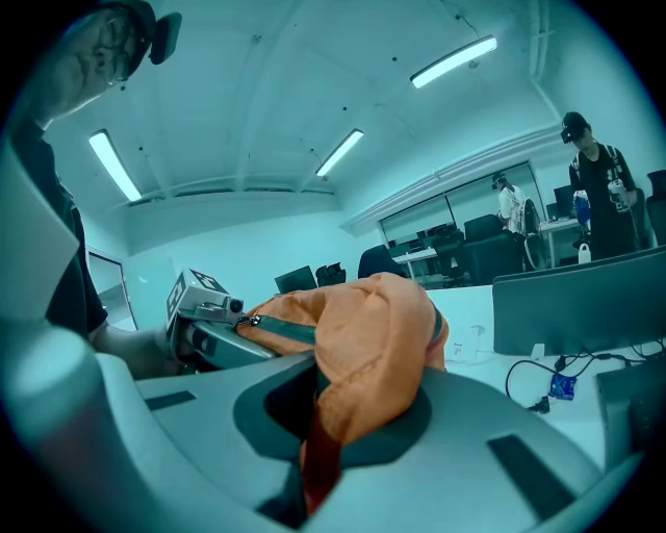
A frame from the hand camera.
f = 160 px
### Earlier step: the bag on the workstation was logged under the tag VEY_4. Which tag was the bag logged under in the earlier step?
The bag was logged under the tag VEY_4.

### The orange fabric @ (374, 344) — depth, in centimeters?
8 centimetres or so.

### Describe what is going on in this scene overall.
A wide-angle view with a blue-green tint shows an orange fabric bag right in front of the gripper, with a person in glasses and a cap leaning in at the left. Behind it is an office with desks, dark chairs and monitors under bright ceiling lights. Two more people in caps are standing in the background on the right.

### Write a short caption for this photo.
A gripper's view of an orange zippered bag in an office with people standing nearby.

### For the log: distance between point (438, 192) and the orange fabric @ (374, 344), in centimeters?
About 362 centimetres, straight-line.

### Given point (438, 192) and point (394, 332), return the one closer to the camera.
Going with point (394, 332).

